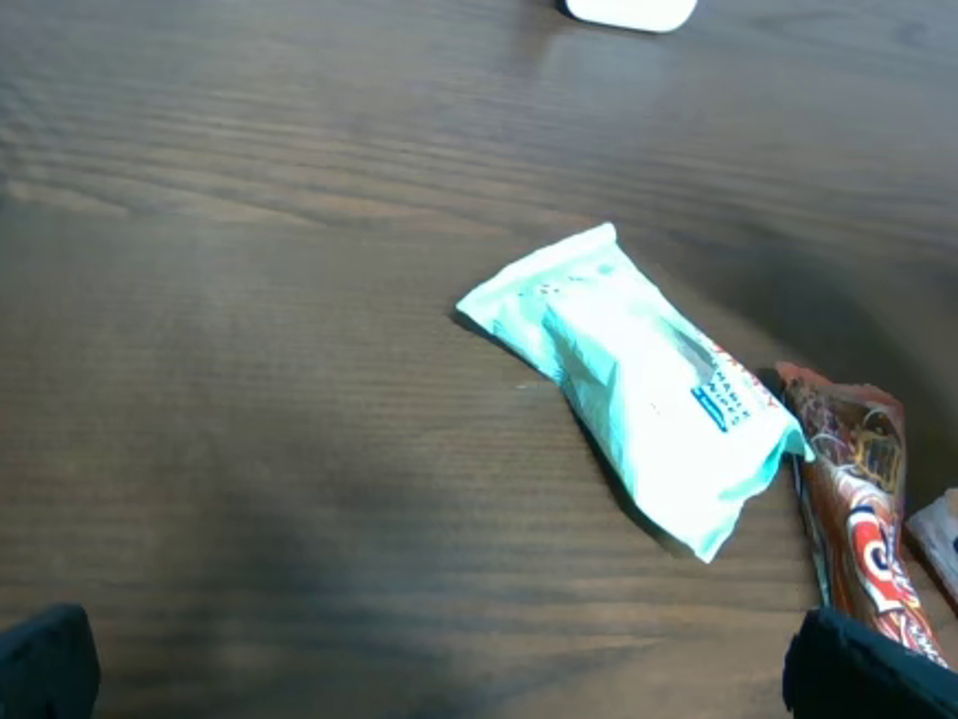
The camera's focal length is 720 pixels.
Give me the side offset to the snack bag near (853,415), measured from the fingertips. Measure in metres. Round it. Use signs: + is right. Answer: 0.15
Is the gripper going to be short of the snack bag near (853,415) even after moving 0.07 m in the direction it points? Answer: yes
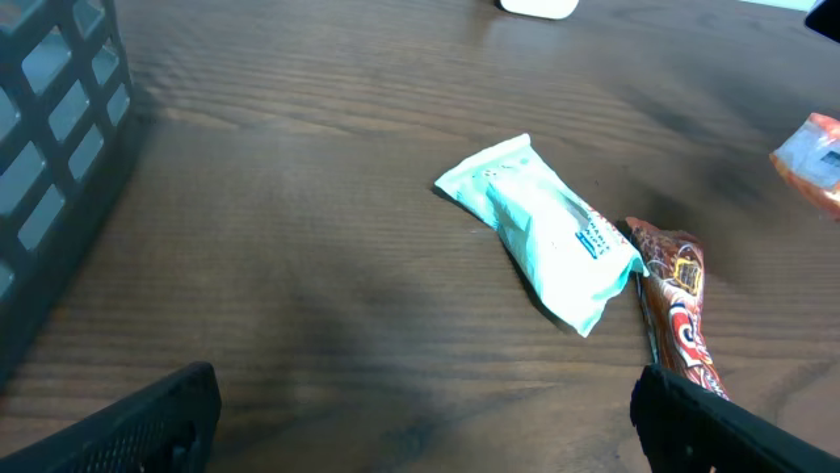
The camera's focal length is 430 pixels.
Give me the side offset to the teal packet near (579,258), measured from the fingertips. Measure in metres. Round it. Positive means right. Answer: 0.08
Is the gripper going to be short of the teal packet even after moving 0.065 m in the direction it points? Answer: yes
